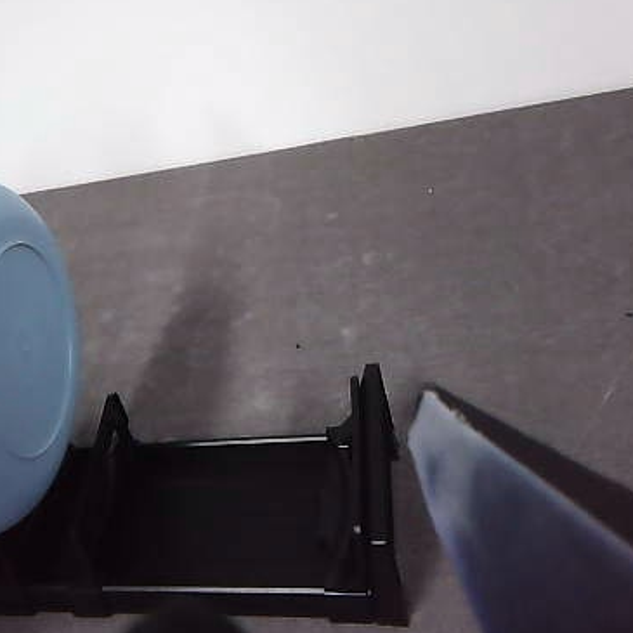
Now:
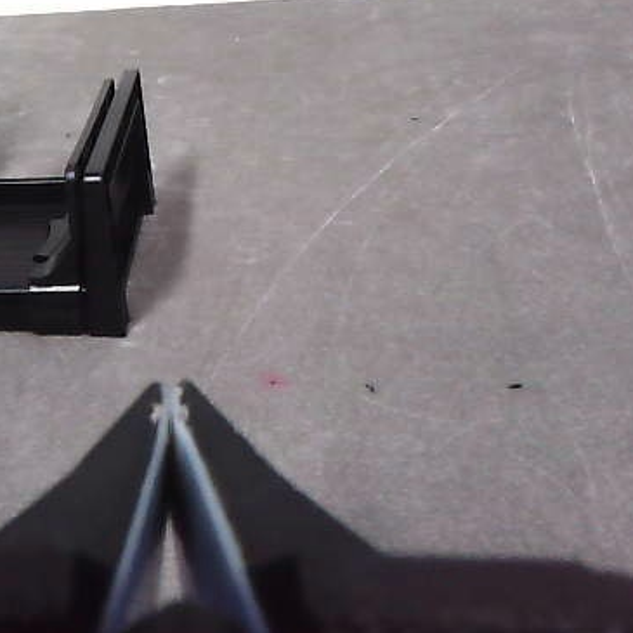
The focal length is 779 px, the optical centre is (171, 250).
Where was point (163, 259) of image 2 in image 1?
[422, 524]
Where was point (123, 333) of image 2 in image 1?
[406, 622]
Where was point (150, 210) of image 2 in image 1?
[396, 456]
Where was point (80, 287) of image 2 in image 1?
[370, 593]
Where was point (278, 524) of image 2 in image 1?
on the gripper
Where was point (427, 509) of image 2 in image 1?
out of view
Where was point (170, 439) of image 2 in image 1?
on the gripper
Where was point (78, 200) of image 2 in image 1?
[367, 552]
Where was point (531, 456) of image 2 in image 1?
out of view
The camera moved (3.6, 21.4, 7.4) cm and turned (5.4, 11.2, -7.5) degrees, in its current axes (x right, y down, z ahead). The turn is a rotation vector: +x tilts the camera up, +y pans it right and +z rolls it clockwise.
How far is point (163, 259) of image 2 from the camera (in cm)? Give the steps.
Match in image 1: (422, 524)
Lens distortion: small
Corrected for the turn = (422, 524) rotated by (-5.4, -11.2, 7.5) degrees = (227, 618)
Parallax in y = 618 - 259 = 359 px
Pixels from centre = 618 - 250 = 368 px
Depth = (focal length * move down - pixels from centre * move ahead) / parallax = (779 * 21.4 - 368 * 7.4) / 359 = (16670.6 - 2723.2) / 359 = 13947.4 / 359 = 38.9 cm
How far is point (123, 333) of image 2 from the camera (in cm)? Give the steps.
Match in image 1: (406, 622)
Lens distortion: small
Corrected for the turn = (406, 622) rotated by (-5.4, -11.2, 7.5) degrees = (200, 721)
Parallax in y = 721 - 333 = 388 px
Pixels from centre = 721 - 250 = 471 px
Depth = (focal length * move down - pixels from centre * move ahead) / parallax = (779 * 21.4 - 471 * 7.4) / 388 = (16670.6 - 3485.4) / 388 = 13185.2 / 388 = 34.0 cm
